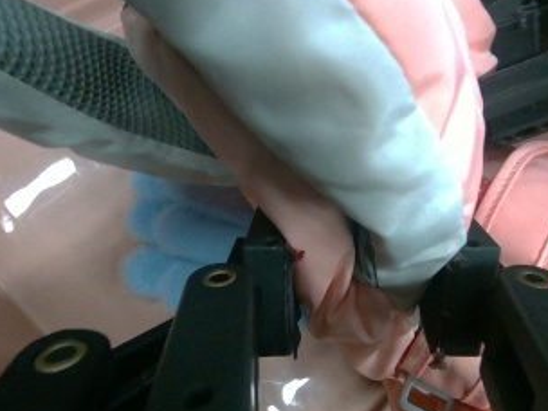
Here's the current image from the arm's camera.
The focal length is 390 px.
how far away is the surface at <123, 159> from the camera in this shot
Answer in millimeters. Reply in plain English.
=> The distance between the lens and the surface at <123, 159> is 92 millimeters.
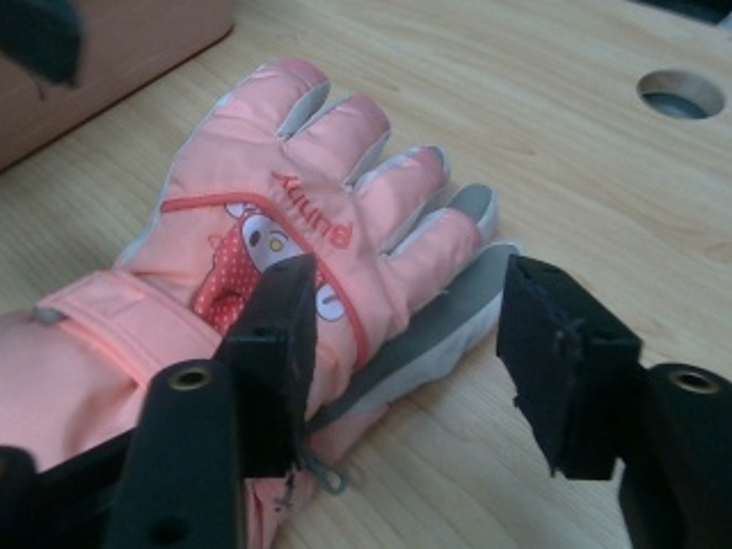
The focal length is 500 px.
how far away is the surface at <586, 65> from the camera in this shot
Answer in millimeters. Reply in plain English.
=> The distance between the lens and the surface at <586, 65> is 328 millimeters.
